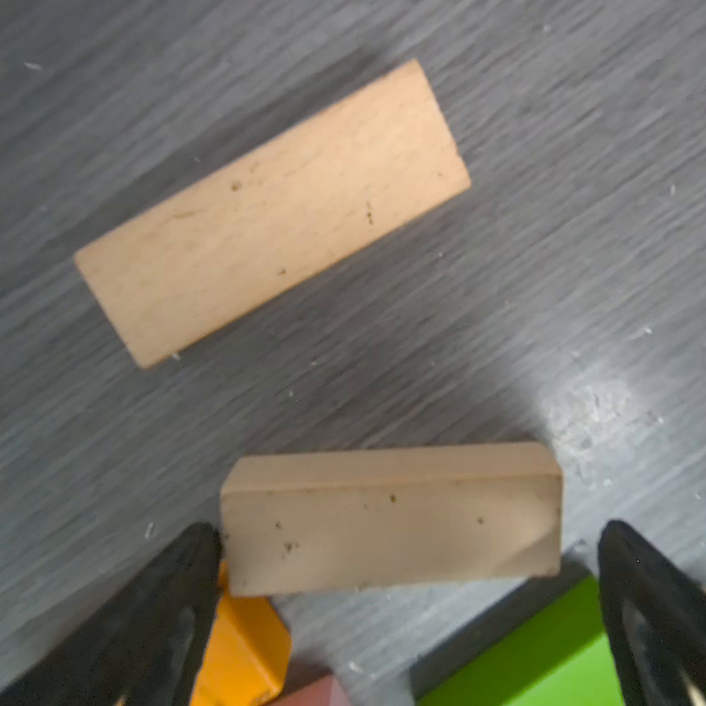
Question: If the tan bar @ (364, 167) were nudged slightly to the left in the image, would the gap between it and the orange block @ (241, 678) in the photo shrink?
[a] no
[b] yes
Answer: b

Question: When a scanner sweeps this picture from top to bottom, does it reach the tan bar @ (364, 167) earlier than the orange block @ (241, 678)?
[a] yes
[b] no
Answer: a

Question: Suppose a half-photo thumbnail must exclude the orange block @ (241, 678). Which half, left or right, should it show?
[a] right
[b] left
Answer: a

